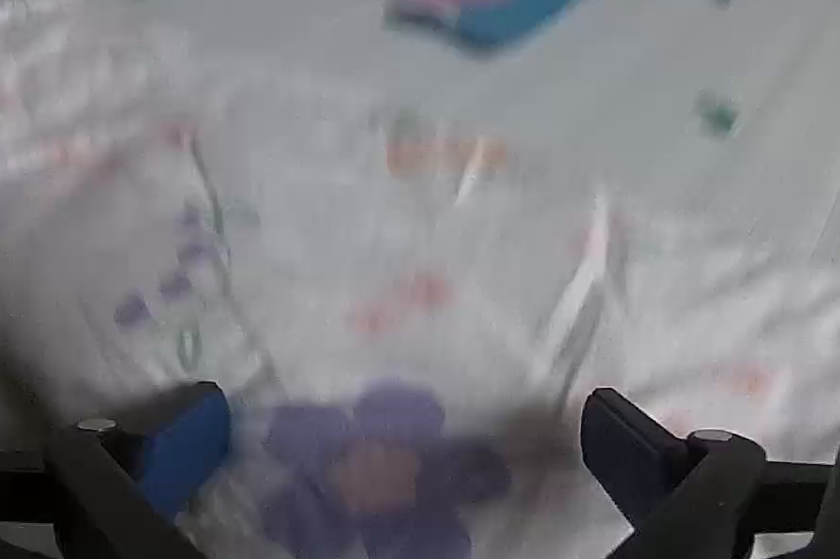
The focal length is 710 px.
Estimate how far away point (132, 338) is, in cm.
16.1
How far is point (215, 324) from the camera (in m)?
0.164
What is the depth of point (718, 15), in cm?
35.7
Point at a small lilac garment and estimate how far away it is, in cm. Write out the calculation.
Position in the image: (376, 475)
Edge pixels: (270, 456), (484, 502)
Size in pixels = √((484 − 270)² + (502 − 456)²) = 219 px
True size ≈ 4.5 cm
Depth = focal length × true size ÷ size in pixels = 710 × 4.5 ÷ 219 = 14.6 cm
